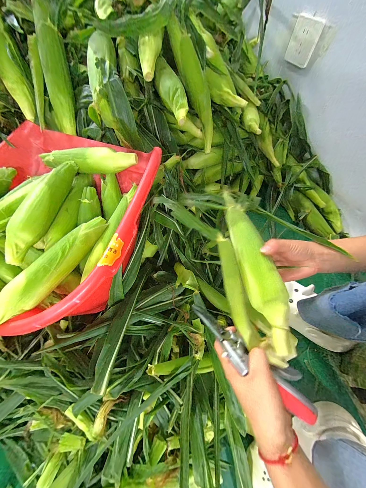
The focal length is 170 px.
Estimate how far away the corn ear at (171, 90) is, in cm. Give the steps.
Endpoints: (156, 62), (186, 117)
True size ≈ 14.7 cm
Size in pixels = √((186 − 156)² + (117 − 62)²) = 63 px
Distance from the camera = focal length × true size ÷ size in pixels = 170 × 14.7 ÷ 63 = 39.7 cm
